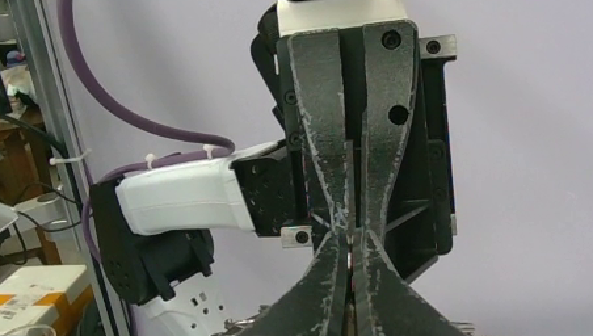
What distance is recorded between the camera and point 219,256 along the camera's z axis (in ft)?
2.812

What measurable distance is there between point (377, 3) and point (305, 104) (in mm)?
60

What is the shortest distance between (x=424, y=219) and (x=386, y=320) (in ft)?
0.522

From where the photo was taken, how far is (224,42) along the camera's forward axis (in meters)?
0.721

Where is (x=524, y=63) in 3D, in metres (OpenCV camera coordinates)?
(0.299, -0.137, 0.716)

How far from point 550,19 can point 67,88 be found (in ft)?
2.027

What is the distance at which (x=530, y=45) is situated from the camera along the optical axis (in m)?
0.707

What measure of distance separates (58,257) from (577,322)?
8.010 feet

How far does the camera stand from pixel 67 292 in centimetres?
141.3

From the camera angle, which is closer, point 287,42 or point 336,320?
point 336,320

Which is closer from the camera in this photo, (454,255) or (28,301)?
(454,255)

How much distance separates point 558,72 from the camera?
71.9 centimetres

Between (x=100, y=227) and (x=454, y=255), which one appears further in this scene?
(x=454, y=255)

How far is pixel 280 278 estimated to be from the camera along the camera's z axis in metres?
0.869

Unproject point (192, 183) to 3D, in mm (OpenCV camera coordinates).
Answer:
(-80, 12, 453)

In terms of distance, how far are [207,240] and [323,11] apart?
36.5cm

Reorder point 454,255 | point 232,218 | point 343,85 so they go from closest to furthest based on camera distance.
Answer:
1. point 343,85
2. point 232,218
3. point 454,255

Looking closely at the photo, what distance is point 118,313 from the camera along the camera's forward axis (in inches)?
33.90

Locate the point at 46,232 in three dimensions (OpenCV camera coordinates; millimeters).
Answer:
(-330, 87, 790)

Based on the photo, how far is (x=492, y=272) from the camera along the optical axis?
0.840m

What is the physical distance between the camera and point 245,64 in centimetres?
73.0

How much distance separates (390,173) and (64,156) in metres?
0.639

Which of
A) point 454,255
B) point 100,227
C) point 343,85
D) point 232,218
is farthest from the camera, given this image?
point 454,255
